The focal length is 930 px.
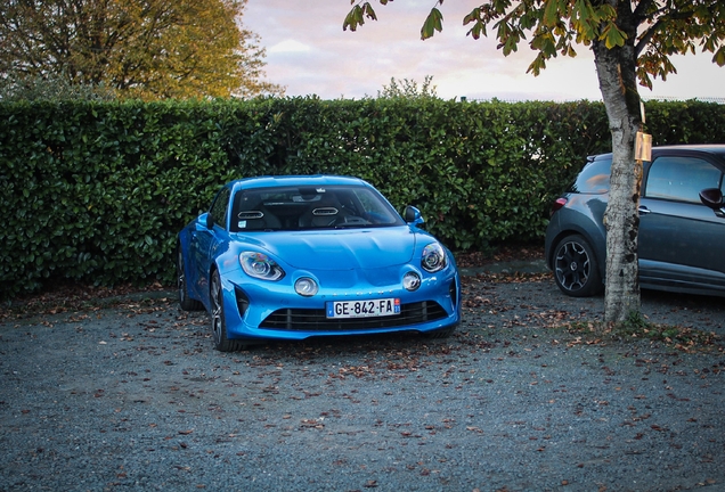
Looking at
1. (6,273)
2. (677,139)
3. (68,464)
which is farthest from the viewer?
(677,139)

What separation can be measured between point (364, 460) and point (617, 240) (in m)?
4.37

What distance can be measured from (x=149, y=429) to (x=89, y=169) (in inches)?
275

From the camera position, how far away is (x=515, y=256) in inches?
574

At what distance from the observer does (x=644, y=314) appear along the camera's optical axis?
9703 millimetres

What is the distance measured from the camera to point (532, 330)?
8.84 metres

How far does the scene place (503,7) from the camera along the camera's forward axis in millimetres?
8445

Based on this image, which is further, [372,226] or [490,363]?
[372,226]

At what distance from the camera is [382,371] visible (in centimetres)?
727

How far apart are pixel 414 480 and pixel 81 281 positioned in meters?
8.89

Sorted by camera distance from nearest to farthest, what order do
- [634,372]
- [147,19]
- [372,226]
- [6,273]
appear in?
[634,372] < [372,226] < [6,273] < [147,19]

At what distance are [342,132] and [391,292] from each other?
5.90m

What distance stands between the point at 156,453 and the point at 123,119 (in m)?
7.73

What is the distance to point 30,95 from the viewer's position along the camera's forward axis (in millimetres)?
18266

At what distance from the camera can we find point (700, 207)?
31.4 ft

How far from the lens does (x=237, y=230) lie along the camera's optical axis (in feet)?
28.6

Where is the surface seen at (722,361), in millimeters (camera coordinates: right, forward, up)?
(2829, 7301, -910)

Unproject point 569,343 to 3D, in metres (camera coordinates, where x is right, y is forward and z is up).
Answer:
(1.82, 8.16, -0.86)

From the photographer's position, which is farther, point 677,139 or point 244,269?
point 677,139

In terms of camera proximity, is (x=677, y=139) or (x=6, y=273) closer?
(x=6, y=273)

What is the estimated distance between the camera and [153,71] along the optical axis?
103 ft

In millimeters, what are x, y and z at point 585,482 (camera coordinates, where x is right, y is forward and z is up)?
(1103, 4594, -1171)

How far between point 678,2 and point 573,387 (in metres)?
4.35
